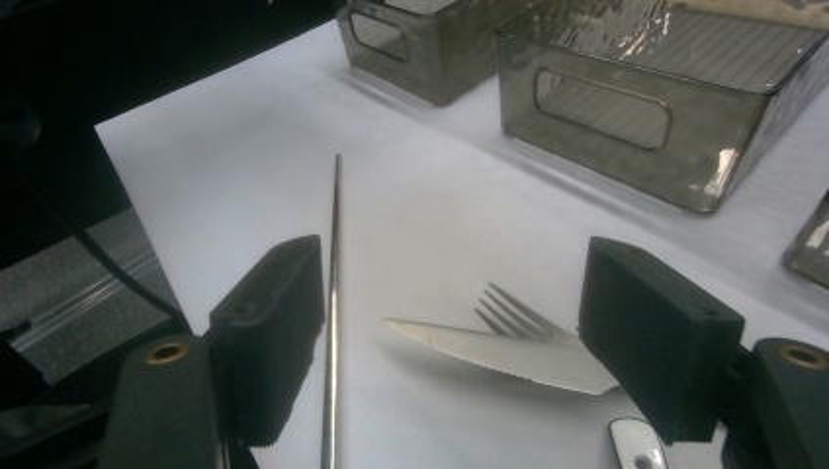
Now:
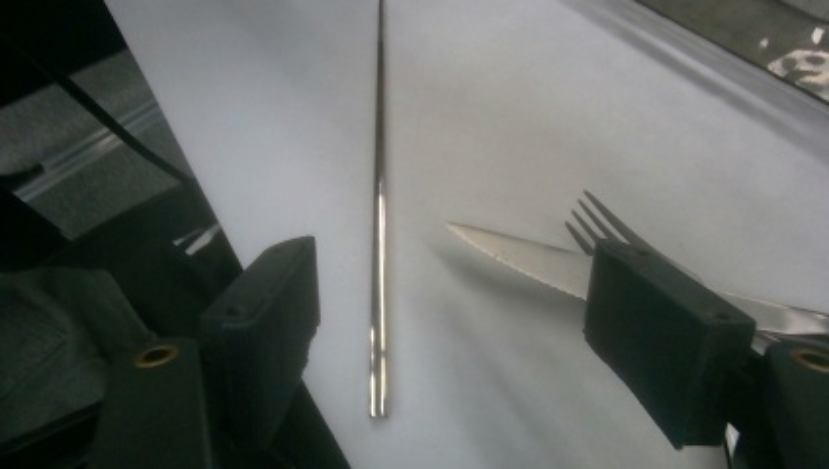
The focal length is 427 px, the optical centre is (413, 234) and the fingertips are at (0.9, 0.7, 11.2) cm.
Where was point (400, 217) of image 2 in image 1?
[350, 322]
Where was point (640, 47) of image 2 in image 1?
[537, 175]
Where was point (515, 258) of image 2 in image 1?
[438, 342]
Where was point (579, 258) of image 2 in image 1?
[490, 337]
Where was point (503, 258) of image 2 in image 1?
[429, 343]
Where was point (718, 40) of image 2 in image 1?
[591, 165]
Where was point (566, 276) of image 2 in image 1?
[480, 352]
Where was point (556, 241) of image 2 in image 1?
[475, 327]
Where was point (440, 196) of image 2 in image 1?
[383, 301]
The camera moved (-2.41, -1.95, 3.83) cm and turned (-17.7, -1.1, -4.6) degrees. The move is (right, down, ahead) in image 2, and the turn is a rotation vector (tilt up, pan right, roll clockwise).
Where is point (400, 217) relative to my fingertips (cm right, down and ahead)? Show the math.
Same point in image 1: (350, 322)
Lens distortion: small
Corrected for the turn = (350, 322) rotated by (17.7, 1.1, 4.6) degrees = (358, 184)
Shift in x = 358 − 400 = -42 px
Pixels from centre = 358 − 413 = -55 px
Depth = (focal length × move right − pixels from centre × move ahead) / shift = (427 × (-2.41) − (-55) × 3.83) / (-42) = (-1029.07 − (-210.65)) / (-42) = -818.42 / (-42) = 19.5 cm
Right of the camera = (x − centre x) × depth / focal length = (400 − 413) × 19.5 / 427 = -0.6 cm
Down from the camera = (y − centre y) × depth / focal length = (217 − 234) × 19.5 / 427 = -0.8 cm
Offset = (right, down, depth) − fingertips = (-0.6, -0.8, 19.5) − (0.9, 0.7, 11.2) = (-1.5, -1.5, 8.3) cm
Is that point where the fingertips would close? no
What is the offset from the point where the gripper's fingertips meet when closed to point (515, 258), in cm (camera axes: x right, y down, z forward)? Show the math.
Same point in image 1: (438, 342)
Lens distortion: small
Corrected for the turn = (438, 342) rotated by (17.7, 1.1, 4.6) degrees = (442, 210)
Shift in x = 442 − 515 = -73 px
Pixels from centre = 442 − 413 = 29 px
Depth = (focal length × move right − pixels from centre × move ahead) / shift = (427 × (-2.41) − 29 × 3.83) / (-73) = (-1029.07 − 111.07) / (-73) = -1140.14 / (-73) = 15.6 cm
Right of the camera = (x − centre x) × depth / focal length = (515 − 413) × 15.6 / 427 = 3.7 cm
Down from the camera = (y − centre y) × depth / focal length = (258 − 234) × 15.6 / 427 = 0.9 cm
Offset = (right, down, depth) − fingertips = (3.7, 0.9, 15.6) − (0.9, 0.7, 11.2) = (2.8, 0.2, 4.4) cm
Is that point where the fingertips would close? no
